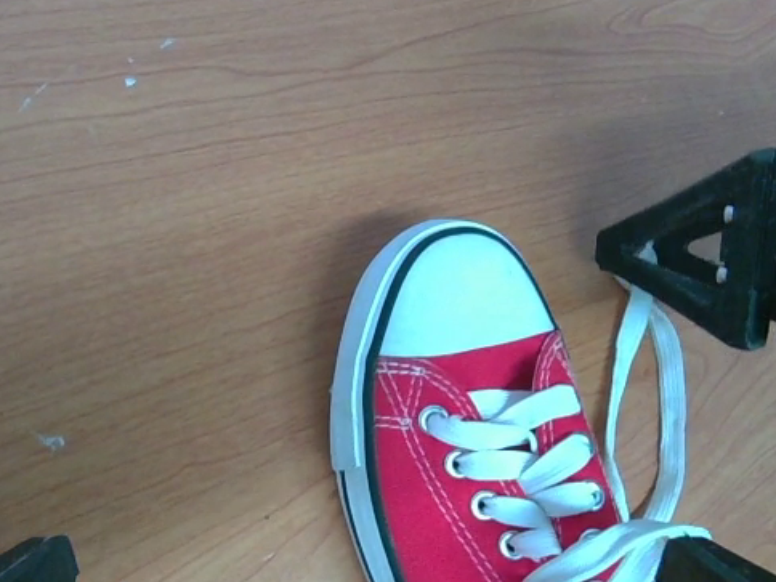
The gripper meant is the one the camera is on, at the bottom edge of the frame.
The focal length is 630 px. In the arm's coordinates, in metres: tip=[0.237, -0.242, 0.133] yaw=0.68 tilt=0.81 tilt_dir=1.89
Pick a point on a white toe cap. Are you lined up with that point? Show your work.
White toe cap: pixel (467, 295)
Going straight down, the gripper lands at: (235, 563)
Error right in the picture ≈ 0.062 m
Error up in the picture ≈ 0.085 m
Picture right, in the arm's axes = (cos(yaw), sin(yaw)) = (cos(0.68), sin(0.68)) = (0.778, 0.629)
Picture up, in the arm's axes = (-sin(yaw), cos(yaw)) = (-0.629, 0.778)
Move = error right * picture right + error up * picture up = 0.062 * (0.778, 0.629) + 0.085 * (-0.629, 0.778) = (-0.005, 0.105) m
Target = tip + move = (0.237, -0.242) + (-0.005, 0.105) = (0.232, -0.137) m
Length of the move = sqrt((-0.005)^2 + 0.105^2) = 0.105 m
Lined up (within 0.02 m)? 0.105 >= 0.02, so no
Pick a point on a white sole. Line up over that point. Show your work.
White sole: pixel (377, 279)
Going straight down, the gripper lands at: (235, 563)
Error right in the picture ≈ 0.035 m
Error up in the picture ≈ 0.091 m
Picture right, in the arm's axes = (cos(yaw), sin(yaw)) = (cos(0.68), sin(0.68)) = (0.778, 0.629)
Picture up, in the arm's axes = (-sin(yaw), cos(yaw)) = (-0.629, 0.778)
Move = error right * picture right + error up * picture up = 0.035 * (0.778, 0.629) + 0.091 * (-0.629, 0.778) = (-0.030, 0.093) m
Target = tip + move = (0.237, -0.242) + (-0.030, 0.093) = (0.207, -0.149) m
Length of the move = sqrt((-0.030)^2 + 0.093^2) = 0.098 m
Lined up before the move (within 0.02 m)? 0.098 >= 0.02, so no
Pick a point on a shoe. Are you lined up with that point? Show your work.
Shoe: pixel (509, 565)
Going straight down, the gripper lands at: (235, 563)
Error right in the picture ≈ 0.081 m
Error up in the picture ≈ 0.000 m
Picture right, in the arm's axes = (cos(yaw), sin(yaw)) = (cos(0.68), sin(0.68)) = (0.778, 0.629)
Picture up, in the arm's axes = (-sin(yaw), cos(yaw)) = (-0.629, 0.778)
Move = error right * picture right + error up * picture up = 0.081 * (0.778, 0.629) + 0.000 * (-0.629, 0.778) = (0.063, 0.051) m
Target = tip + move = (0.237, -0.242) + (0.063, 0.051) = (0.300, -0.191) m
Length of the move = sqrt(0.063^2 + 0.051^2) = 0.081 m
Lined up (within 0.02 m)? 0.081 >= 0.02, so no
